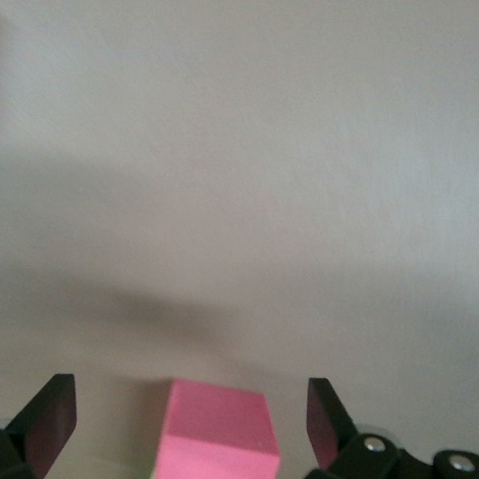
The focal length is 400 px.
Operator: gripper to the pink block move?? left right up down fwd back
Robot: right 9 millimetres, down 35 millimetres, forward 33 millimetres
